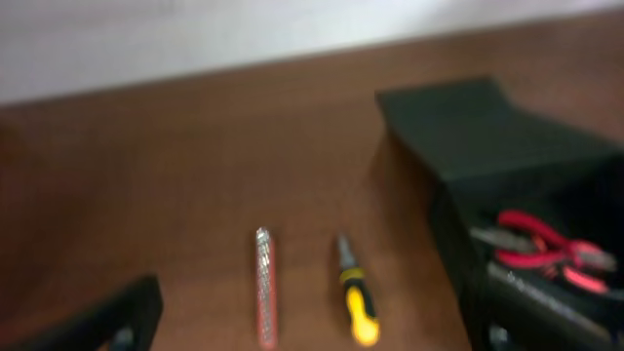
Question: Across and up/down, how far is the yellow-and-black screwdriver handle from where the TCP is pointing? Report lengths in cm.
Answer: right by 4.9 cm / down by 18.0 cm

Question: What's the camera depth reading for the yellow-and-black screwdriver handle? Report lengths in cm.
Answer: 29.3 cm

